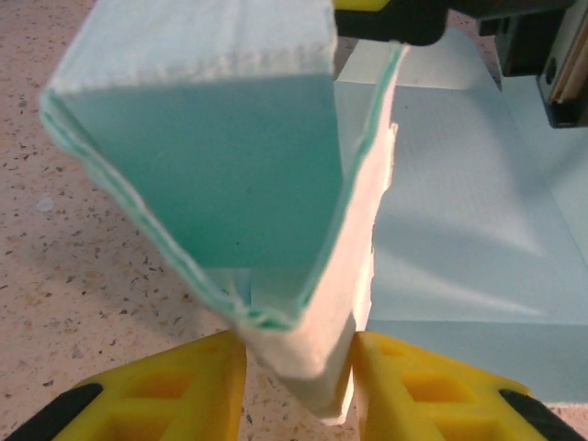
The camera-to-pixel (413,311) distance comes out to 0.139 m.
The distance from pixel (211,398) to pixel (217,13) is 0.062 m.
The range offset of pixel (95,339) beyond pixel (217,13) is 0.074 m.
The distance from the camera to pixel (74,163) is 0.168 m.
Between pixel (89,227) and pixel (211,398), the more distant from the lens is pixel (89,227).
